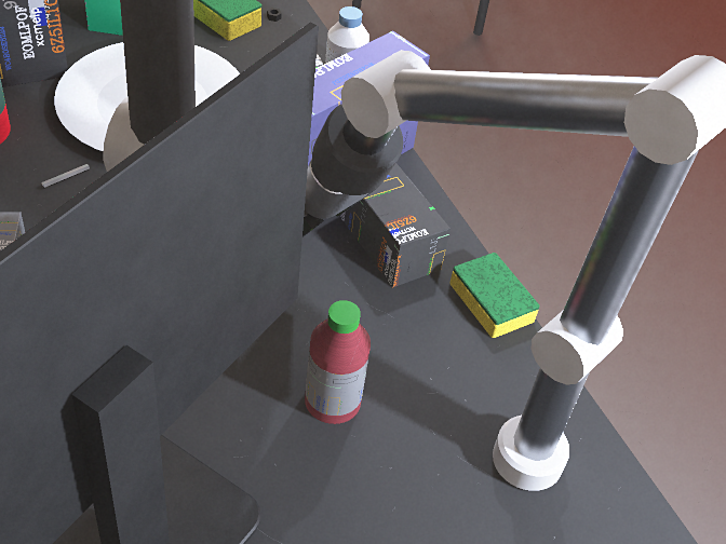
### Measure the sponge at pixel (494, 295) to the box at pixel (399, 229), straight line. Round it. Reply in plain English.
The distance is about 13 centimetres.

### Measure the point at (676, 163) to the point at (361, 397), straight line. Round it. Reply in plain English.
The distance is about 45 centimetres.

### Measure the point at (232, 499) to the point at (425, 253), straight line. Round it. Reply in plain English.
The distance is about 36 centimetres.

### Measure the point at (439, 253) to the point at (312, 484), straight line. Round it. Reply in plain English.
The distance is about 32 centimetres.

### Give me the depth of the box at pixel (399, 229). Round it. Reply in plain English.
Roughly 113 centimetres from the viewpoint.

### Is the sponge at pixel (494, 295) farther from the camera than the point at (232, 499), or is it the other way around? Reply in plain English.
The sponge at pixel (494, 295) is further away.

### distance from camera to the point at (676, 163)? Round it. Reply in plain English.
That's 69 centimetres.

